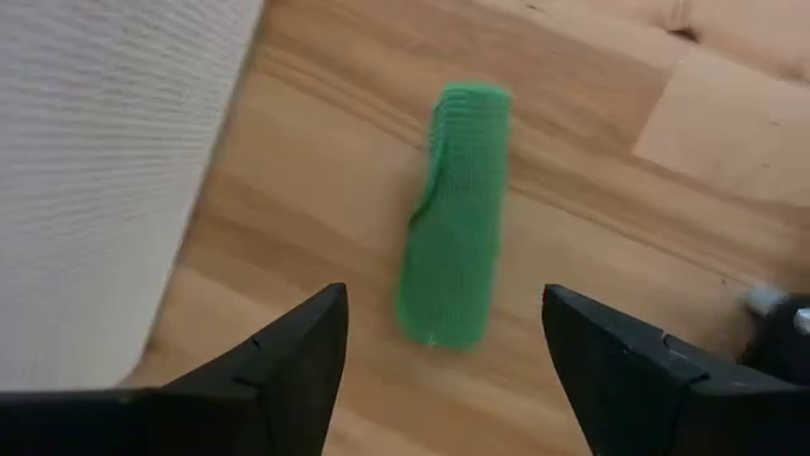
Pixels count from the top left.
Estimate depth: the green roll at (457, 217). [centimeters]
15.5 cm
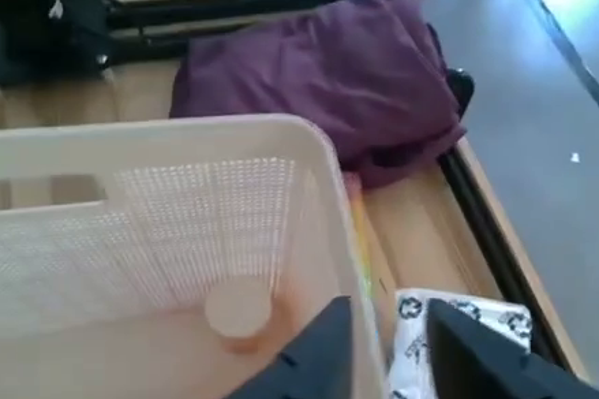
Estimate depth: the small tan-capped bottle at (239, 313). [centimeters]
30.4 cm
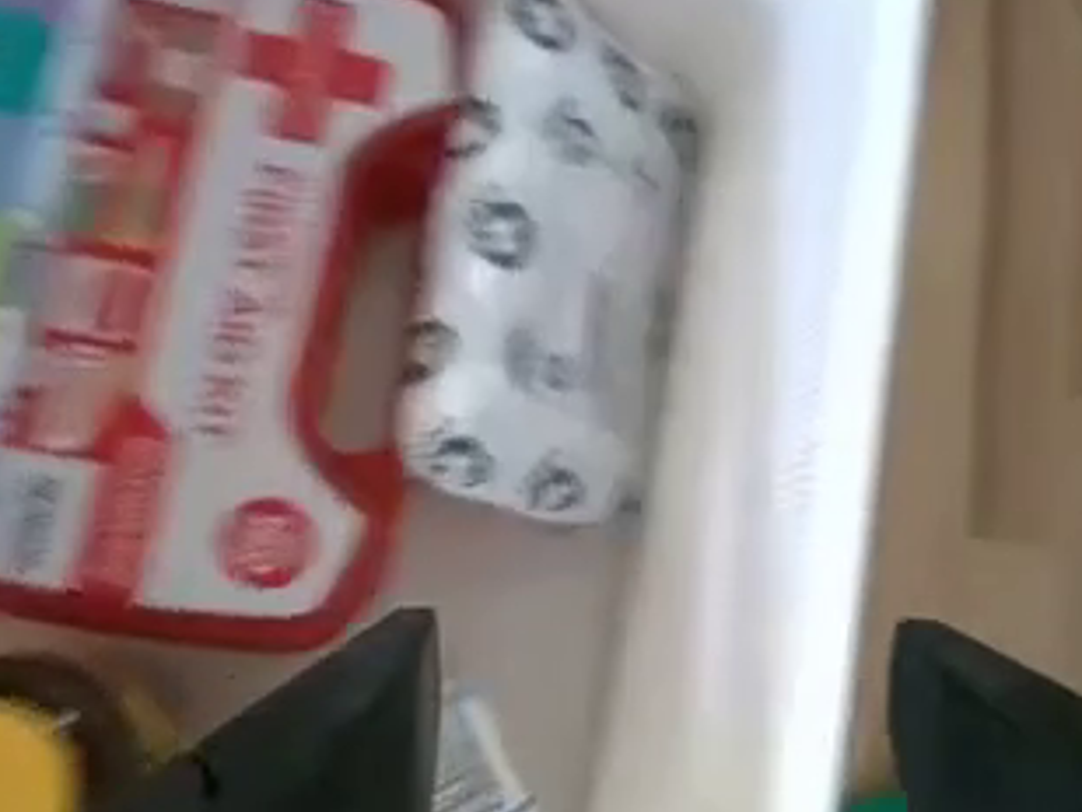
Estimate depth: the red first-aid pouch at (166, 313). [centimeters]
37.0 cm
